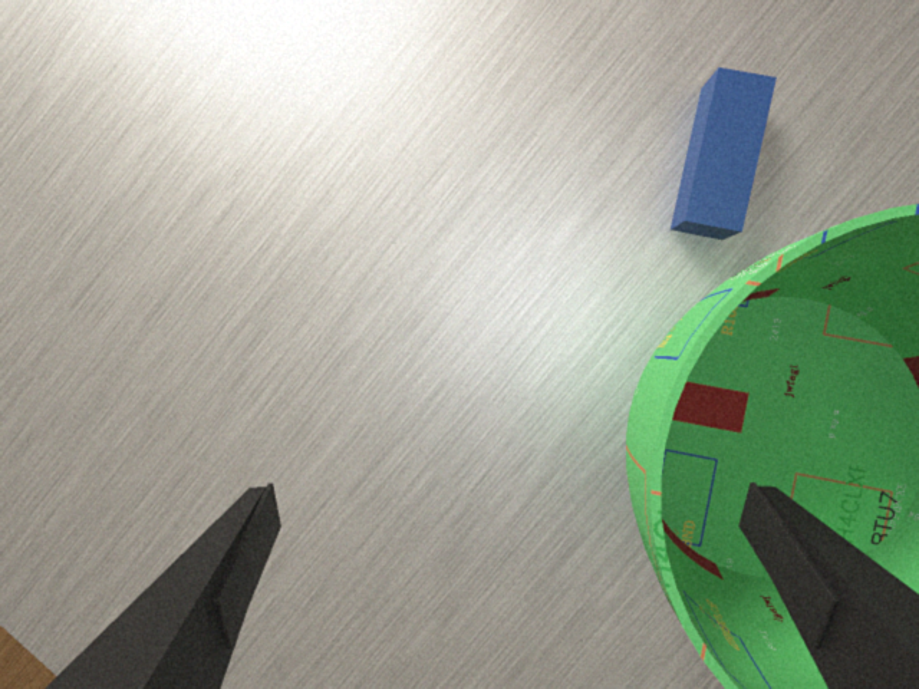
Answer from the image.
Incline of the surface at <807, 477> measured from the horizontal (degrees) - 0°
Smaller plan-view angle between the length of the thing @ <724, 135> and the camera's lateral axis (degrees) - 78°
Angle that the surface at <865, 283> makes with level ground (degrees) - 76°
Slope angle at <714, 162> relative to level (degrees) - 0°
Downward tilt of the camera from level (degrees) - 86°
